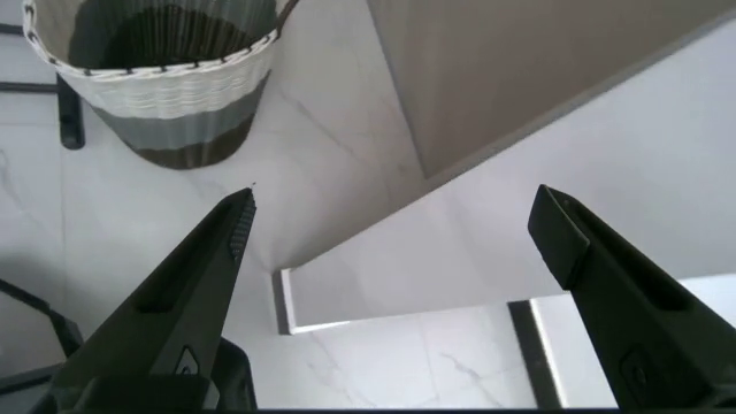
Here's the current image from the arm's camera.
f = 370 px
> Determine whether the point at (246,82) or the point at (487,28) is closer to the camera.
That would be the point at (246,82).
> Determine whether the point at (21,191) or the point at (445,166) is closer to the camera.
That would be the point at (21,191).
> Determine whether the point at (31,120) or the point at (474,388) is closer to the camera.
That would be the point at (31,120).
